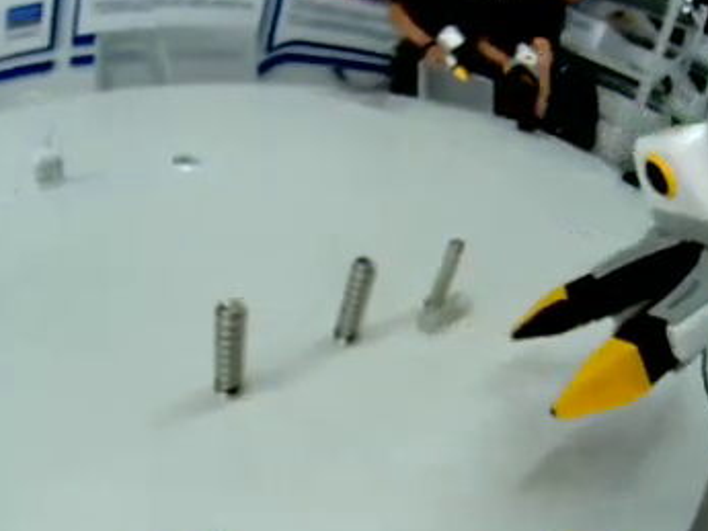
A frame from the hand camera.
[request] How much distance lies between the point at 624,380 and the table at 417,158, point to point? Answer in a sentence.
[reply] The real-world distance between the point at 624,380 and the table at 417,158 is approximately 22.4 in.
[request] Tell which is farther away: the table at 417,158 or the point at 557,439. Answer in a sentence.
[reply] Of the two, the table at 417,158 and the point at 557,439, the farther is the table at 417,158.
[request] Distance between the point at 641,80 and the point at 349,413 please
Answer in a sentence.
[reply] Between the point at 641,80 and the point at 349,413, the distance is 90.2 in.
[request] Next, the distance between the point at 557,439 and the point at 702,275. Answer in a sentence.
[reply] distance from the point at 557,439 to the point at 702,275 is roughly 5.3 in
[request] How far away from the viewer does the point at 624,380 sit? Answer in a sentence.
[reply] The camera is separated from the point at 624,380 by 6.7 in.
